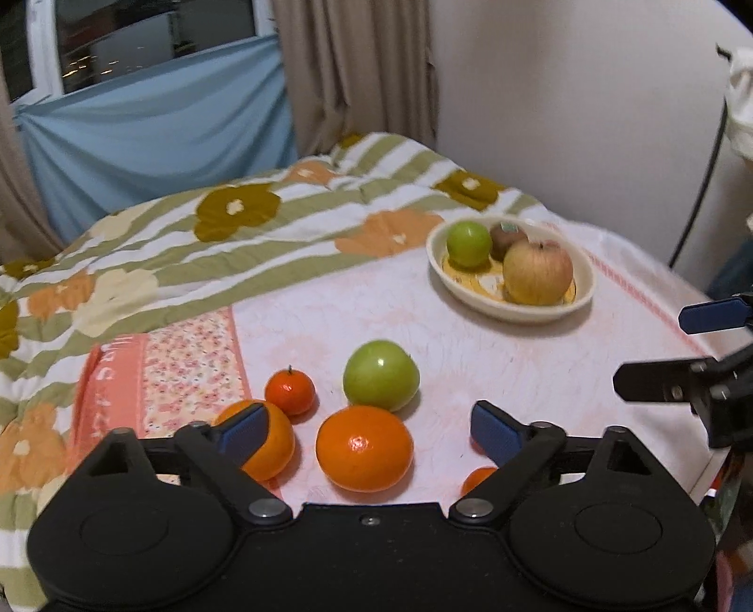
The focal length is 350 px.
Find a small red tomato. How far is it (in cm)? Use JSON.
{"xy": [288, 390], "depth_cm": 25.3}
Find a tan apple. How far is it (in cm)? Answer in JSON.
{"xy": [537, 270], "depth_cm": 29.5}
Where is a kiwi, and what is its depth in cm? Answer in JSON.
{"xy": [506, 234], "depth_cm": 37.9}
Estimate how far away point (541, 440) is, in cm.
8.9
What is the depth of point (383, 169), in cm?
110.0
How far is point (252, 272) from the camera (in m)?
0.73
